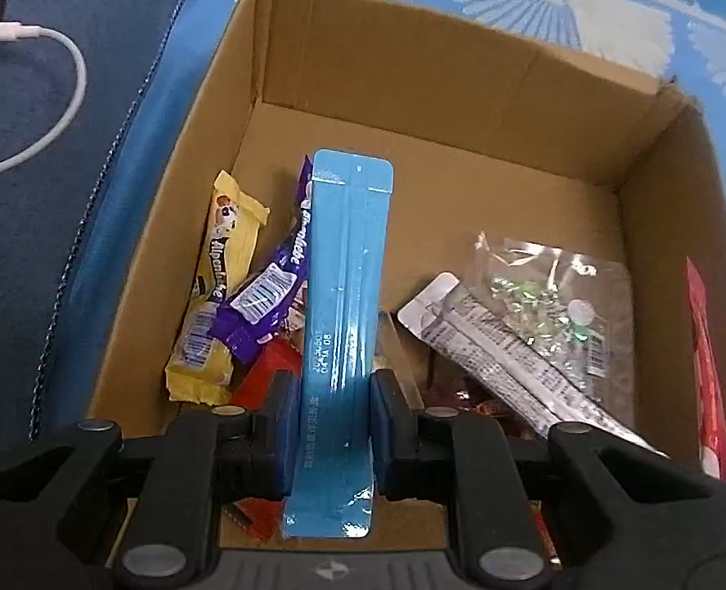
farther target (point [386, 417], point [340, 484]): point [340, 484]
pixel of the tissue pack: no tissue pack in this image
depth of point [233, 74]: 12 inches
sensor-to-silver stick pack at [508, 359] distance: 12 inches
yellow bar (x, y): [213, 295]
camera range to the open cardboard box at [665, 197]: 14 inches
